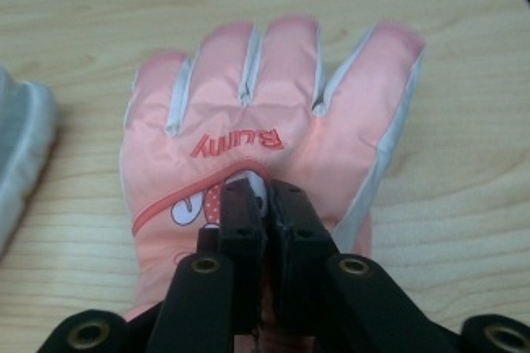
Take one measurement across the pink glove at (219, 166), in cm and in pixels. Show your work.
True size: about 9.5 cm
Edge pixels: (123, 170), (389, 159)
Apparent size = sqrt((389 - 123)^2 + (170 - 159)^2) = 266 px
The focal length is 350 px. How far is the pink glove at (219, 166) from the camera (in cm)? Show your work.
Depth = focal length * true size / apparent size = 350 * 9.5 / 266 = 12.5 cm
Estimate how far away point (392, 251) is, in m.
0.15
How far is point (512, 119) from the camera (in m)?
0.17
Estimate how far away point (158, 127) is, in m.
0.13
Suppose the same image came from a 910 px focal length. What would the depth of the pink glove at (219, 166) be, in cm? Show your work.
Depth = focal length * true size / apparent size = 910 * 9.5 / 266 = 32.5 cm
